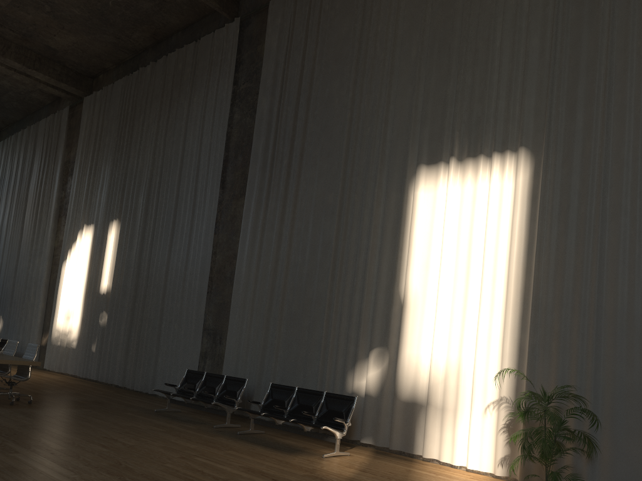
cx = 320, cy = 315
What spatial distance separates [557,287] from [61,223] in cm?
1590

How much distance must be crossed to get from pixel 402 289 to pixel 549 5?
4343 mm

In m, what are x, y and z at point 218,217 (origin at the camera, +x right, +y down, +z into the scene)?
(-2.26, -2.15, 12.14)

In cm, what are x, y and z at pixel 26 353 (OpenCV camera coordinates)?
(-516, 68, 963)

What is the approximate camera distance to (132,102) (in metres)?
15.2

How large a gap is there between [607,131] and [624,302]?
2.14m

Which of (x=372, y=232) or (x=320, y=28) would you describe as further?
(x=320, y=28)

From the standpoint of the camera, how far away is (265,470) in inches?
245

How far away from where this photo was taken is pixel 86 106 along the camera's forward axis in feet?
56.6

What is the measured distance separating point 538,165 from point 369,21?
4421 millimetres

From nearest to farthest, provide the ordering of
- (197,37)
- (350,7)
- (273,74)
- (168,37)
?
(350,7)
(273,74)
(197,37)
(168,37)

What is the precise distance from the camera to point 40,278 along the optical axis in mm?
17861

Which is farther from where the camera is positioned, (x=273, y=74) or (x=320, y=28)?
(x=273, y=74)

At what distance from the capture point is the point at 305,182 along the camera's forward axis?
33.5 feet

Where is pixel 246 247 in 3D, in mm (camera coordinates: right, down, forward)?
(-1510, -1356, 11105)

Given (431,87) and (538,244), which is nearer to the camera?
(538,244)

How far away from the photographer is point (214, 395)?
9779 mm

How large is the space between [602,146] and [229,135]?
8013 millimetres

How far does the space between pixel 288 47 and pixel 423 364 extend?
7132mm

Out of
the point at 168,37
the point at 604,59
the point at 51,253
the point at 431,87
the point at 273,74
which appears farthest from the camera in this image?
the point at 51,253

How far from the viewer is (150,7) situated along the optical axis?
1344cm

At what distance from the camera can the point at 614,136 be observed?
265 inches

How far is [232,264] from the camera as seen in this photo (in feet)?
38.0
